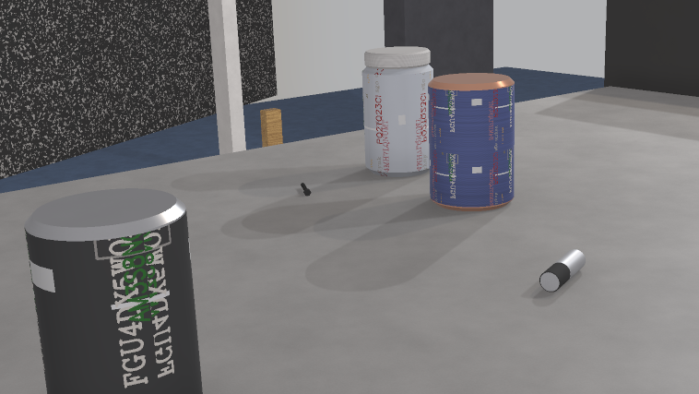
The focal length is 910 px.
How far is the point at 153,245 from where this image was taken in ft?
1.326

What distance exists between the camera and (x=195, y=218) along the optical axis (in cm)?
79.3

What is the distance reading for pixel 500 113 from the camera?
758 millimetres

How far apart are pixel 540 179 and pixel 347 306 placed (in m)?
0.355

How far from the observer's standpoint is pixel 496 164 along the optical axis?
0.768 m

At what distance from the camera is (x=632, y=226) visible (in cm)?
72.1

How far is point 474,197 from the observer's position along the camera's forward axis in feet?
2.531

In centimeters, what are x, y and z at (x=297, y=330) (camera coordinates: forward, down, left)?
(55.0, 8.1, 3.2)

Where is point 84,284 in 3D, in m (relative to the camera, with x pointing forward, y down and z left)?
(0.397, 0.038, 0.116)

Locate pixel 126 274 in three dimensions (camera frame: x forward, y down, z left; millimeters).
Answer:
(399, 34, 98)

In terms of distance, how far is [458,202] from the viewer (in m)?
0.776

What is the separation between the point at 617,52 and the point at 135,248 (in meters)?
1.128

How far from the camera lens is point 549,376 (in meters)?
0.481

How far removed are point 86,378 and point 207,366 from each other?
0.348 ft

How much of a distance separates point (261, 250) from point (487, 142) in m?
0.212

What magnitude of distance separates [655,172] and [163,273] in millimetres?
610

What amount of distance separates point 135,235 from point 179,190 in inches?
19.58

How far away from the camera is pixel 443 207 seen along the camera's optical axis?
2.596ft
